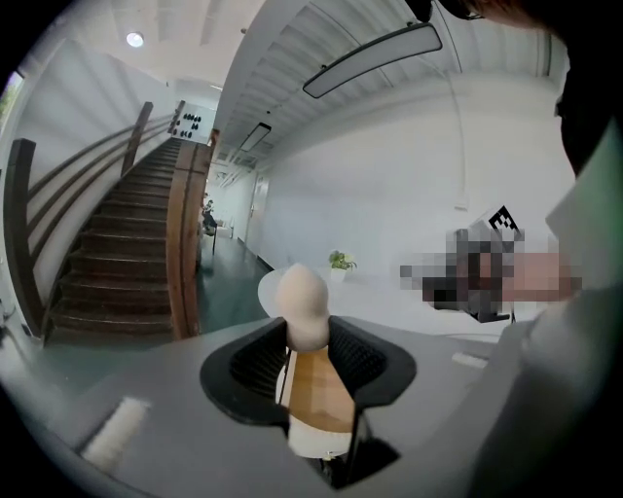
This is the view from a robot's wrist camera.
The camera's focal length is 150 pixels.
- Compute the depth of point (288, 253) in camera coordinates. I need it in m.
- Around 2.12 m.
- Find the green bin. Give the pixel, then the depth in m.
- There isn't a green bin in this view.
